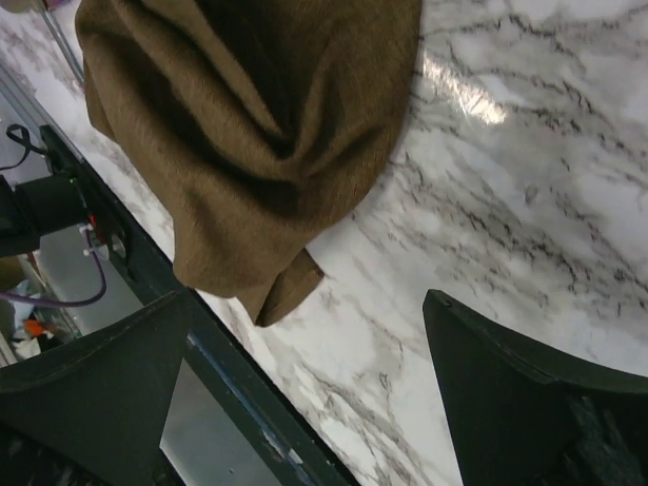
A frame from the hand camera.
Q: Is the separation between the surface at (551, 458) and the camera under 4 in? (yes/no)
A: Yes.
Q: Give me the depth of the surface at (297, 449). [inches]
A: 15.4 in.
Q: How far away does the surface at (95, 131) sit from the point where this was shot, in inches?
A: 16.2 in.
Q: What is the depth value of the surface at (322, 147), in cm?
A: 17.7 cm.
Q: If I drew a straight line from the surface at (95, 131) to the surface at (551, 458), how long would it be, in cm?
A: 45.9 cm.
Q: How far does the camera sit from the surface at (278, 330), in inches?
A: 12.6 in.
